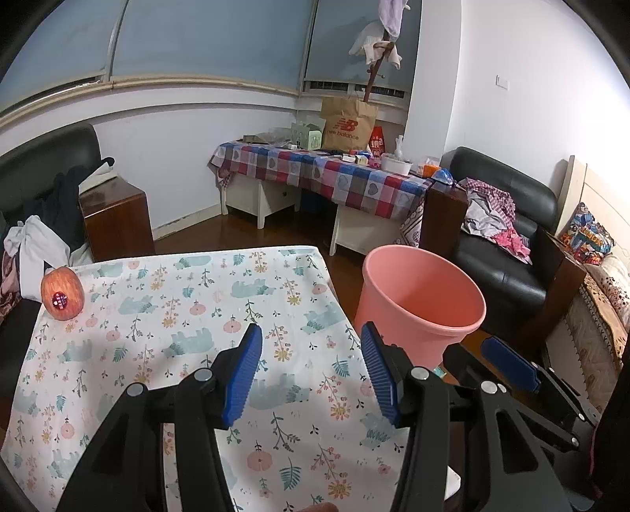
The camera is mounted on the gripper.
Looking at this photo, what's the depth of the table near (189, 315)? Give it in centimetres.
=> Around 28.9 centimetres.
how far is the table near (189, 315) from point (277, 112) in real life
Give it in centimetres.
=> Estimated: 191.1 centimetres.
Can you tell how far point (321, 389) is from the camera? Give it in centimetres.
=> 23.2 centimetres from the camera.
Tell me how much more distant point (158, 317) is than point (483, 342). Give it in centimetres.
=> My estimate is 12.7 centimetres.
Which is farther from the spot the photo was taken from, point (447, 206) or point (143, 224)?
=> The farther one is point (447, 206).
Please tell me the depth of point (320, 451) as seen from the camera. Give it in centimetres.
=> Looks like 17.3 centimetres.
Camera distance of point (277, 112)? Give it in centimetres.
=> About 166.5 centimetres.
